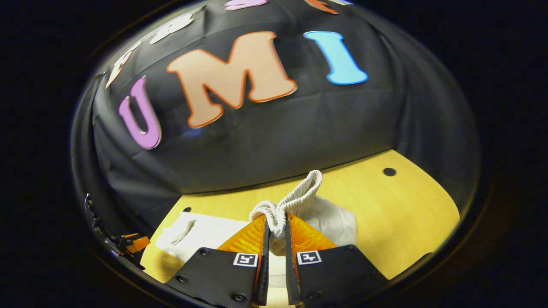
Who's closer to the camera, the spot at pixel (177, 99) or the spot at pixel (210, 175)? spot at pixel (177, 99)
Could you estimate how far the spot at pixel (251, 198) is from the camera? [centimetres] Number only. 50.6
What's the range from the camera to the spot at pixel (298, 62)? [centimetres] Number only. 35.4
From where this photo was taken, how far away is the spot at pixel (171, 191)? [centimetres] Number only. 55.4
